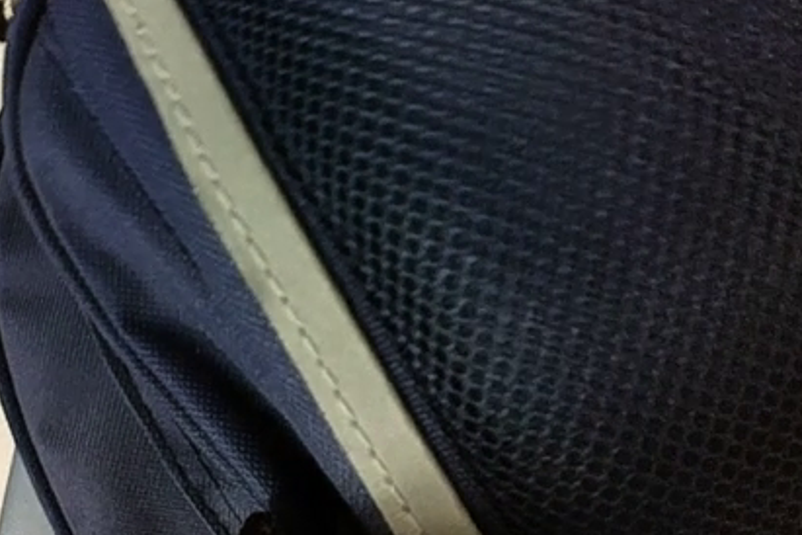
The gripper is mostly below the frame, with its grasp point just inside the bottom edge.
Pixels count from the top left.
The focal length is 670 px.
1. Sideways distance, fingertips to the bag located at 467,204? Report lengths in millimetres. A rough figure will do. Reply in plain English.
Probably 13 mm right.
